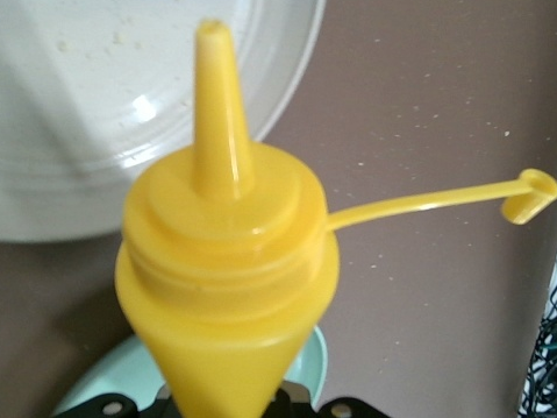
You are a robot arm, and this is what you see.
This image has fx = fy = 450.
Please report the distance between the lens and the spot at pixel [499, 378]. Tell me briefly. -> Somewhere near 28.4 inches.
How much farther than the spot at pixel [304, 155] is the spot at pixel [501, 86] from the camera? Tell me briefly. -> by 3.5 inches
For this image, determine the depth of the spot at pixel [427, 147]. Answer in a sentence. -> That's 13.0 inches.
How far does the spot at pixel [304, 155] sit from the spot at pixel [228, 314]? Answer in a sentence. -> It comes to 7.5 inches.
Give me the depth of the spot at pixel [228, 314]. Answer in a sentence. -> It's about 3.2 inches away.
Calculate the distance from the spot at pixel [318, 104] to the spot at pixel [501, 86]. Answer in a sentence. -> My estimate is 7.4 inches.
